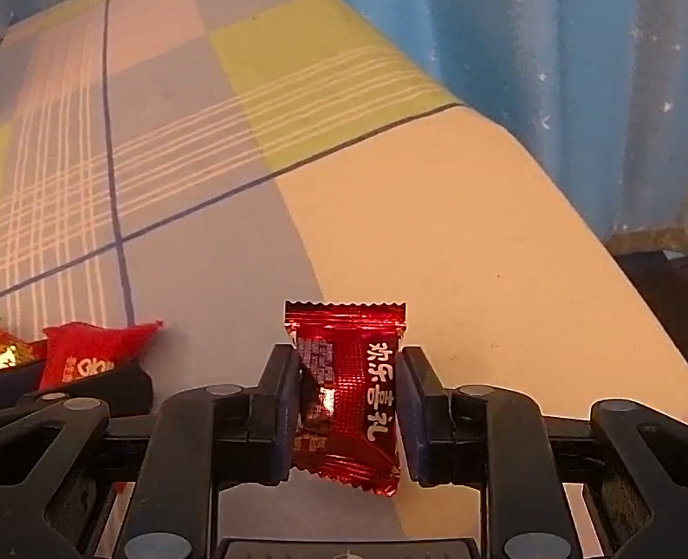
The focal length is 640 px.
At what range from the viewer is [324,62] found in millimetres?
343

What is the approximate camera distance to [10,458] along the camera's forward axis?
0.258 ft

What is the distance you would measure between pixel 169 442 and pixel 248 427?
0.02 meters

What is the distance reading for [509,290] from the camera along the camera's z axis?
0.22 meters

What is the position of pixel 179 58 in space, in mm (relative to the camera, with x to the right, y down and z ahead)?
(-106, -140, 391)

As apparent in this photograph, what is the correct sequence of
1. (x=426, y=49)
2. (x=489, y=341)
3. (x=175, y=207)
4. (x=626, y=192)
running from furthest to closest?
1. (x=626, y=192)
2. (x=426, y=49)
3. (x=175, y=207)
4. (x=489, y=341)

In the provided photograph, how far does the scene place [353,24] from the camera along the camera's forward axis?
36.8cm

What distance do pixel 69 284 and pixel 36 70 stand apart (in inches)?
10.54

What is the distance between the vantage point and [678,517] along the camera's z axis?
0.201 feet

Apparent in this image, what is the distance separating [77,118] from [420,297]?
0.871 ft

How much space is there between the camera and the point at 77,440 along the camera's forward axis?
8.1 cm

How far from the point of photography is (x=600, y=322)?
0.663 feet

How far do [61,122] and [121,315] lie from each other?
0.19 metres

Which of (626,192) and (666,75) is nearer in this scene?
(666,75)

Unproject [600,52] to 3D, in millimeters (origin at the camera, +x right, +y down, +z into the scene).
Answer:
(332, -286, 754)

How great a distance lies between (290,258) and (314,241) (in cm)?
1.2

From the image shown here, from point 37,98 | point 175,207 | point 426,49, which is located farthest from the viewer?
point 426,49

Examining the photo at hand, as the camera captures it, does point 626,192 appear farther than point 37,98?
Yes

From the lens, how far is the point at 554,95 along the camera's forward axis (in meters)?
0.76

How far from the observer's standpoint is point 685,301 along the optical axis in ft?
3.42

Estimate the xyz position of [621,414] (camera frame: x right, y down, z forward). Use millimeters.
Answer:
(40, 20, 87)

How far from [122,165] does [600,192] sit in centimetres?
81.7

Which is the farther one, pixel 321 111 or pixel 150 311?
pixel 321 111
